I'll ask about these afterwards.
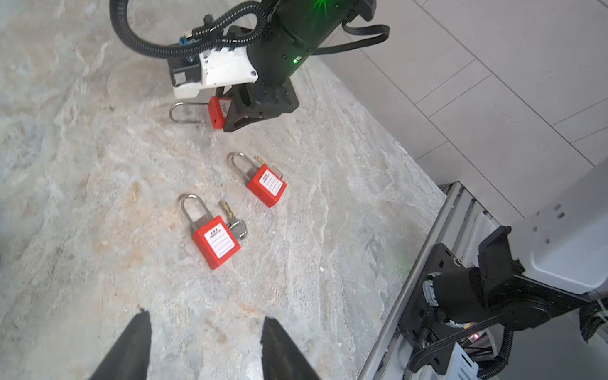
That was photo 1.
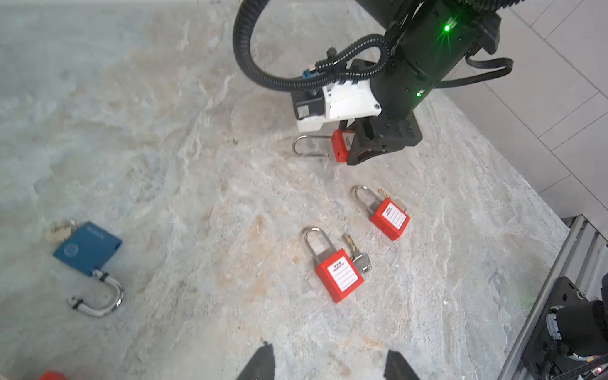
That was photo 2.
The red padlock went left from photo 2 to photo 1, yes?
yes
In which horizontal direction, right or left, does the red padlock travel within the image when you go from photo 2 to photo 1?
left
